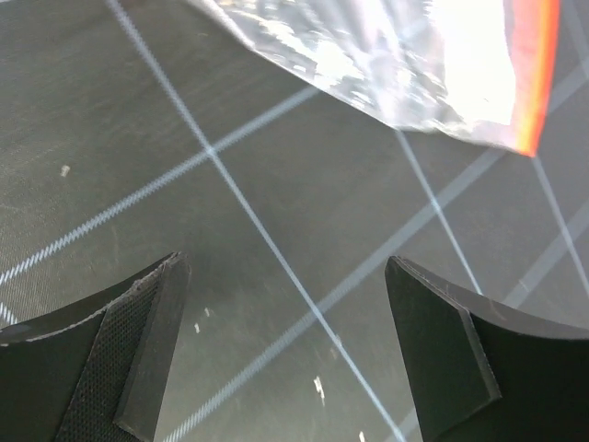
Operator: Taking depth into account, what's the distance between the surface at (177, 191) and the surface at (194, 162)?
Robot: About 1.7 centimeters.
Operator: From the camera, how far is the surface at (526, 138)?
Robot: About 26.1 centimeters.
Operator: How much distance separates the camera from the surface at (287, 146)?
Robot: About 19.4 centimeters.
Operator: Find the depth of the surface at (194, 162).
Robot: About 17.4 centimeters.
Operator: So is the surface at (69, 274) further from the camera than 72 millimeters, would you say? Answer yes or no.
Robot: Yes.
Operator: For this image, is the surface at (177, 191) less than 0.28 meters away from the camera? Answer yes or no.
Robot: Yes.
